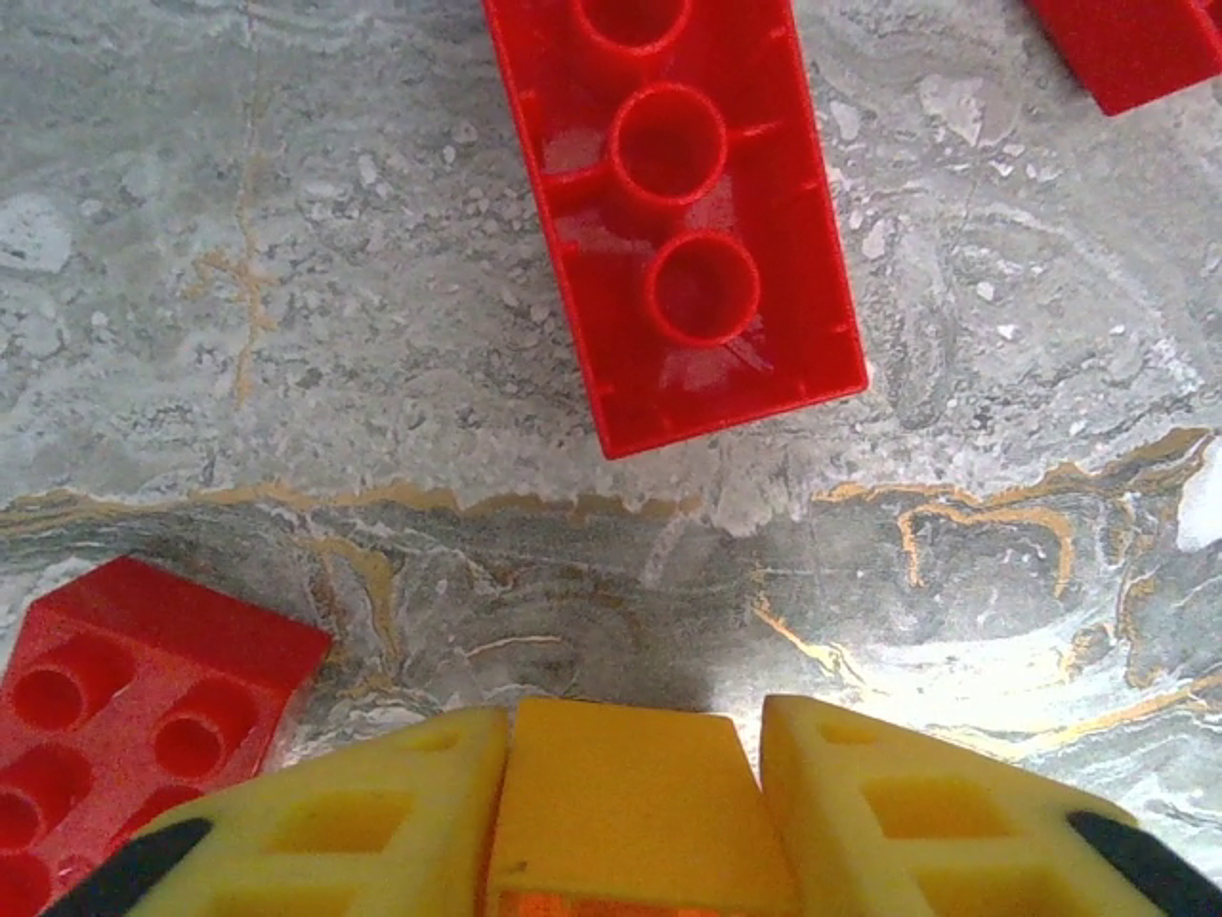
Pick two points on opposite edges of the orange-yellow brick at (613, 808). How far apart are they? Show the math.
Real size ≈ 3.1 cm
Opposite edges: (499, 808), (764, 808)
Size in the image = 764 - 499 = 265 px
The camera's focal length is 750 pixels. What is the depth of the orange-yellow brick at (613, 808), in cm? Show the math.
Depth = focal length · real size / size in the image = 750 · 3.1 / 265 = 8.8 cm
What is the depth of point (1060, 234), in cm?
10.8
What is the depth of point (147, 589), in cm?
9.8
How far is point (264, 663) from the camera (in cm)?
9.5
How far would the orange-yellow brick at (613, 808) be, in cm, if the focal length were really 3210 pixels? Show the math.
Depth = focal length · real size / size in the image = 3210 · 3.1 / 265 = 37.6 cm
